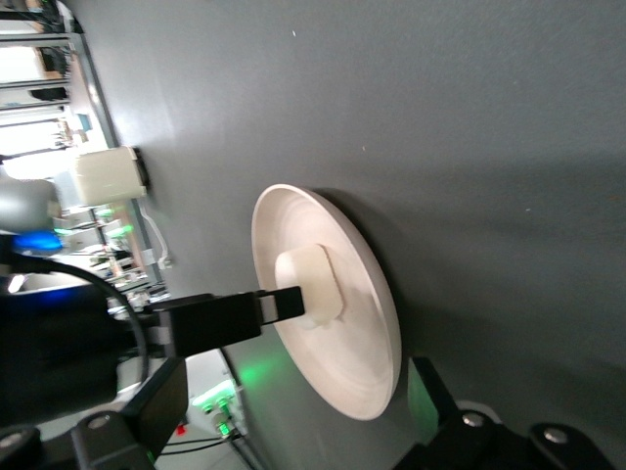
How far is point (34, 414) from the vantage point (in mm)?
196

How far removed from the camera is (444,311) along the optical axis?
8.69 inches

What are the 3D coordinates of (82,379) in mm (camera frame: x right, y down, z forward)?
(-129, 79, 207)

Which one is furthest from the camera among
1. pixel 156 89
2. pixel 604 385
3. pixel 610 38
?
pixel 156 89

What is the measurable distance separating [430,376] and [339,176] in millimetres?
165

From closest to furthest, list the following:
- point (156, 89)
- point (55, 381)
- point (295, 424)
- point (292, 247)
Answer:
1. point (55, 381)
2. point (292, 247)
3. point (295, 424)
4. point (156, 89)

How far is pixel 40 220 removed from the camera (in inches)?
8.08

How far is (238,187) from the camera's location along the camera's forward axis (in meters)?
0.439

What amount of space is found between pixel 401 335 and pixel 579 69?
0.608 ft

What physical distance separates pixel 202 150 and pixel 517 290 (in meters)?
0.436

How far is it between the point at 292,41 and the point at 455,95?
5.61 inches

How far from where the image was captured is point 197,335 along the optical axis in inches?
9.08

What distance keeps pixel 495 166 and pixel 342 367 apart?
0.728ft

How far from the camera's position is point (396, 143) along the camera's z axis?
21.3cm

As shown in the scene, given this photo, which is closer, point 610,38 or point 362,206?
point 610,38

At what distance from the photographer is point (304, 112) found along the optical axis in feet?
0.917

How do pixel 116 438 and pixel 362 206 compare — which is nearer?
pixel 116 438

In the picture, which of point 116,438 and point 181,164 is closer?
point 116,438

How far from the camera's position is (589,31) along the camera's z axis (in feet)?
0.413

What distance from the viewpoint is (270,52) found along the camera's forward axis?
11.57 inches

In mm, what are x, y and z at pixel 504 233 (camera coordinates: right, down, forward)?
(87, -1, 174)

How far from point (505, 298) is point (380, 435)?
211 millimetres

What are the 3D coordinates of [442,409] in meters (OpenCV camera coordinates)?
(0.038, 0.052, 0.113)
